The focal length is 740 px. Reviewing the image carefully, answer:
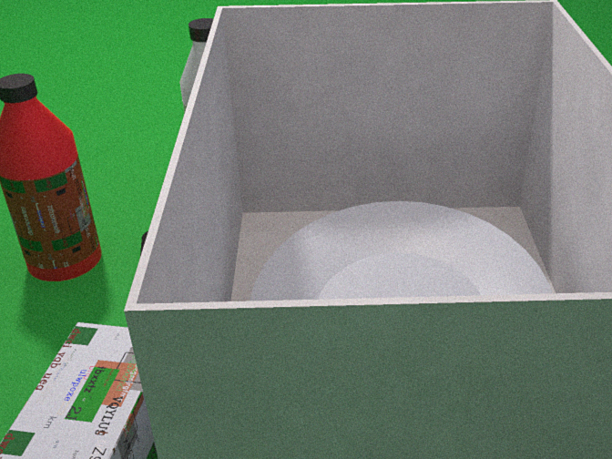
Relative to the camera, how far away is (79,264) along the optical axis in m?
0.697

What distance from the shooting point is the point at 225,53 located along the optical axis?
2.176 feet

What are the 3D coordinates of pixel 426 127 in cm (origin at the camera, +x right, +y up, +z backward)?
(11.8, 10.0, -71.5)

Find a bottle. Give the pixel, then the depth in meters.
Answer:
(43, 184), 0.638 meters

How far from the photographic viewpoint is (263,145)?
728 mm

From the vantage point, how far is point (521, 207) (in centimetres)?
76.2

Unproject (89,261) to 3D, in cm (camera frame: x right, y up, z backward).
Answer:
(-20.4, -3.1, -70.5)

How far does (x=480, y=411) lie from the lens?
1.198ft

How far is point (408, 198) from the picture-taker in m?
0.763

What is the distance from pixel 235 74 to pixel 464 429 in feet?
1.388

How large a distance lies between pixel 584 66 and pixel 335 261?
0.260 metres

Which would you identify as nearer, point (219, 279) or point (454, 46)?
point (219, 279)

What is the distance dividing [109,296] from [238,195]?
0.157 metres

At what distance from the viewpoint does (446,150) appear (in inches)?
28.74

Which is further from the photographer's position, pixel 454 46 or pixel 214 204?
pixel 454 46

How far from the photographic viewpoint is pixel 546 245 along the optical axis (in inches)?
26.64

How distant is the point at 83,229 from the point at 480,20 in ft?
1.335

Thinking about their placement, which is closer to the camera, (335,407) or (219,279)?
(335,407)
